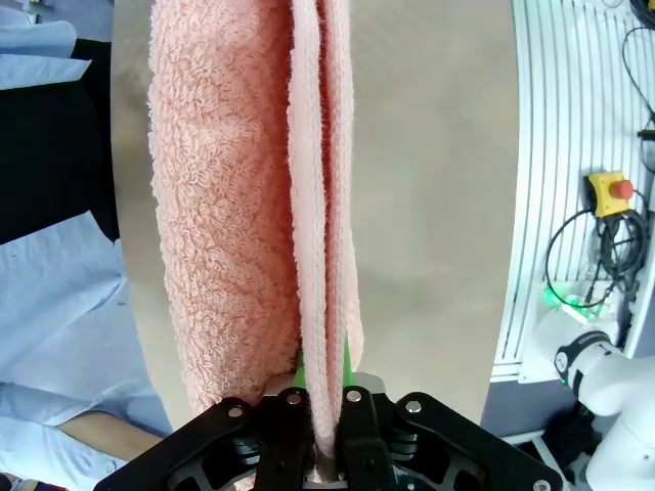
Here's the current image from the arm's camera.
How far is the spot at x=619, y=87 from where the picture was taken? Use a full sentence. In camera coordinates, the spot at x=619, y=87 has a depth of 54 cm.
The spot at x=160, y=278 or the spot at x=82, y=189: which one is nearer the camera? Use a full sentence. Between the spot at x=160, y=278 and the spot at x=82, y=189, the one more in the foreground is the spot at x=82, y=189.
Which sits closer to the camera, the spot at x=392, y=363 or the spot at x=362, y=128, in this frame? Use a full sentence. Checking the spot at x=392, y=363 against the spot at x=362, y=128, the one with less depth is the spot at x=362, y=128.
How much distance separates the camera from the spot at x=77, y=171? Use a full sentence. Along the camera's viewing axis, the spot at x=77, y=171 is 42 cm out.
